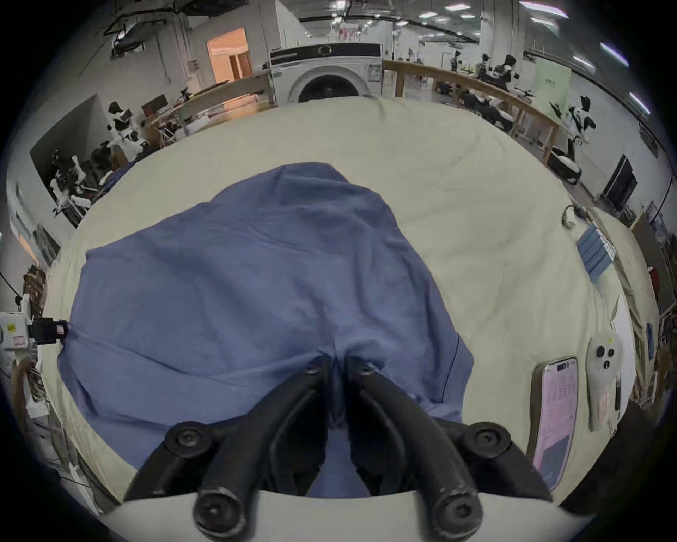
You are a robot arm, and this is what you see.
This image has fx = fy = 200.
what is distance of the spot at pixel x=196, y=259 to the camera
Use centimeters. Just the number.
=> 20.1
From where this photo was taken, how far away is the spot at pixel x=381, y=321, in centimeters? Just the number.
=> 17.4
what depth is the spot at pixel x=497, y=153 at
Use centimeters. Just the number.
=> 31.1
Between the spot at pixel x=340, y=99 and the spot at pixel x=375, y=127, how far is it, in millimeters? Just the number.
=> 368
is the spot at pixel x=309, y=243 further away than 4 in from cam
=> Yes.
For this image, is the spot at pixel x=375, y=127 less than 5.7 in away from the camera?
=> No.
